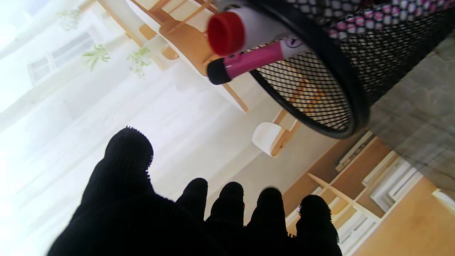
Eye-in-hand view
Is it the red cap or the pink marker @ column 226, row 68 that's closer to the camera? red cap
How wide does the red cap measure? Report lengths in inches. Just the number. 0.5
